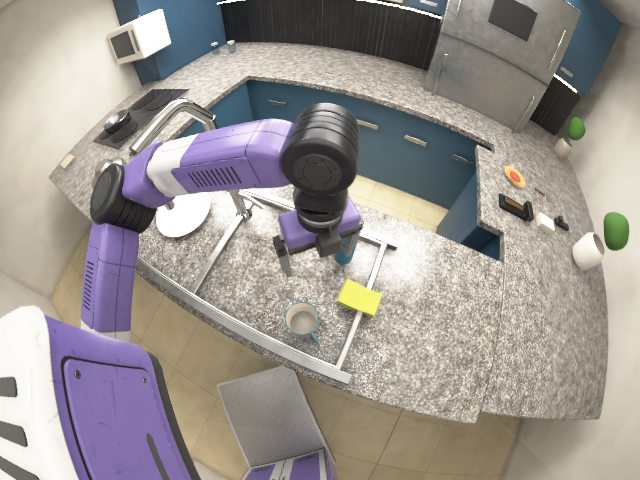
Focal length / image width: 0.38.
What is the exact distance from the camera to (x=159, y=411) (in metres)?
0.135

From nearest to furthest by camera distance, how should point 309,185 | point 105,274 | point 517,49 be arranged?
point 309,185 < point 105,274 < point 517,49

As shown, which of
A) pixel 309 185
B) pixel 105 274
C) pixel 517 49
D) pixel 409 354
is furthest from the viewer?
pixel 517 49

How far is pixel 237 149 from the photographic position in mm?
218

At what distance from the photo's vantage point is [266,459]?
3.335 feet

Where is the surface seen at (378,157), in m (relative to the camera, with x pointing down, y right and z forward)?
(-0.726, 0.515, 2.026)

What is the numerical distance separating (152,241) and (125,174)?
2.576ft

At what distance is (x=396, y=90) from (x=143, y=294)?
264.6 cm

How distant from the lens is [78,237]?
6.098 feet

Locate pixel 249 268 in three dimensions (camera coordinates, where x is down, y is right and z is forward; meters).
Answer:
(0.104, -0.257, 0.861)

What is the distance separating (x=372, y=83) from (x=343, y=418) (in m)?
2.437

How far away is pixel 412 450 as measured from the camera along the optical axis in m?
1.169

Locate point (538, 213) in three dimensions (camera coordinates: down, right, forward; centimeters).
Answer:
(-15.9, 130.8, 104.3)

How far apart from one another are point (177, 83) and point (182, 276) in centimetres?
203.0

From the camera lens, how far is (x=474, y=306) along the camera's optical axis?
0.796 meters

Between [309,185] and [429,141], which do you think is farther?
[429,141]

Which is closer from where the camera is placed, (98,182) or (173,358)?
(98,182)

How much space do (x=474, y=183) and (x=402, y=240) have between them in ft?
3.021

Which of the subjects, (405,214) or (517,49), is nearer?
(517,49)

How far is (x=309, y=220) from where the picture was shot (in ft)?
0.958

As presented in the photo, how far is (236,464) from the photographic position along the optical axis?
3.612 feet

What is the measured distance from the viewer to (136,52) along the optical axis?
130.7 centimetres

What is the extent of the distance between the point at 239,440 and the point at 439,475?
1458 millimetres
